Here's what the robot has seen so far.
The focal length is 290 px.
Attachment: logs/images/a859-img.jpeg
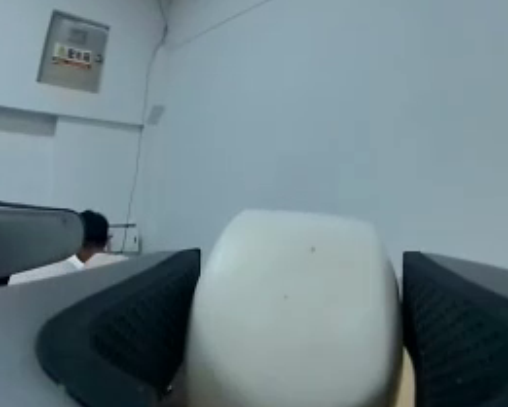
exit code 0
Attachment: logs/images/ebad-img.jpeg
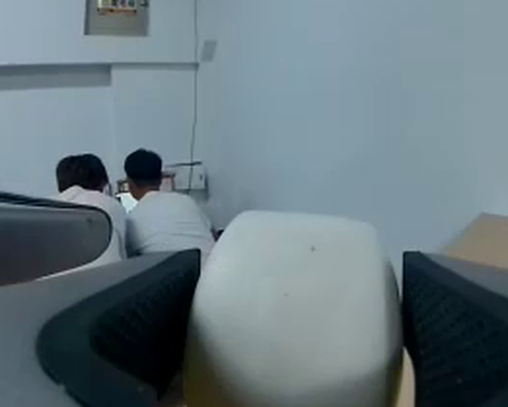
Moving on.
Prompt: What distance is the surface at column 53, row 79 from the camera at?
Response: About 168 cm

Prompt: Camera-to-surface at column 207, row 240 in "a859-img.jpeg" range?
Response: About 179 cm

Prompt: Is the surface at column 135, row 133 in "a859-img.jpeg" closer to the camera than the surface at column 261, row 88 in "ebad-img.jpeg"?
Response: No

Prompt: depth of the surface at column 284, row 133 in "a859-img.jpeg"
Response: About 132 cm

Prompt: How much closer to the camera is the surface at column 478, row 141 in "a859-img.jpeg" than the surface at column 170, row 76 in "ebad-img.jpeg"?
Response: 120 cm

